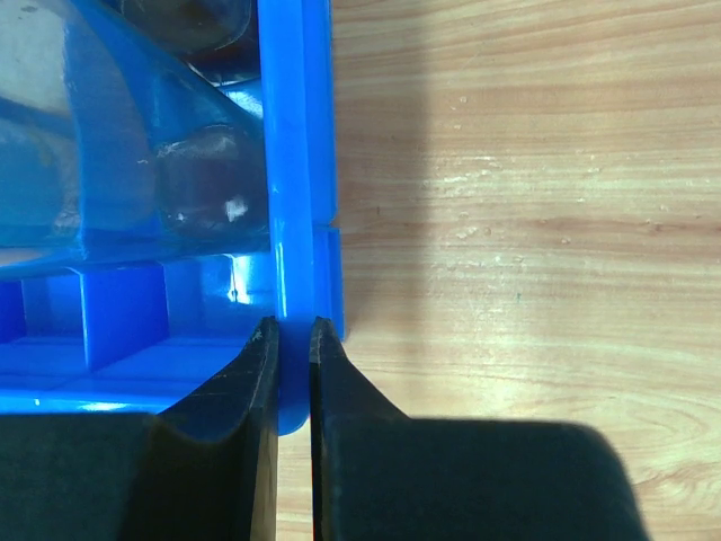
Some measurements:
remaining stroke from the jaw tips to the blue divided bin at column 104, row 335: 0.7 in.
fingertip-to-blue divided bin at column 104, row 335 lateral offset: Left: 3.0 in.
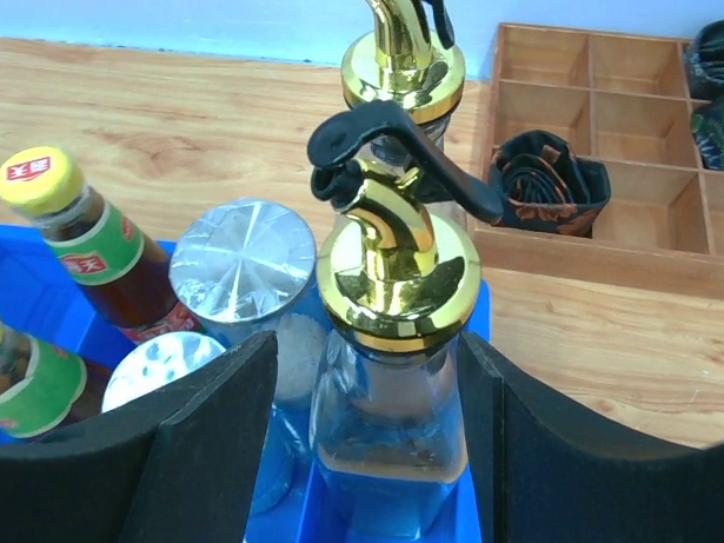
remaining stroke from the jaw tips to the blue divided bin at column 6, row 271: 5.9 in.
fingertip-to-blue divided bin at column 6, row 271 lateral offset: Left: 10.3 in.
